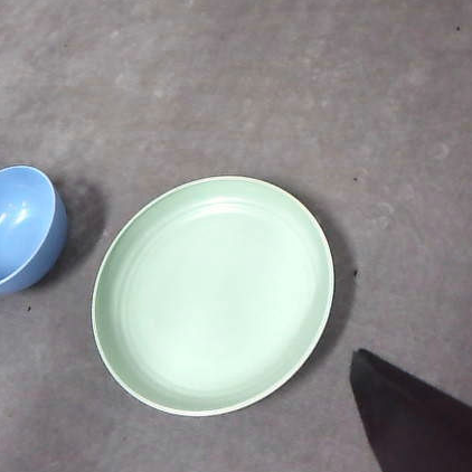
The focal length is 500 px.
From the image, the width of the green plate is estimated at twenty centimetres.
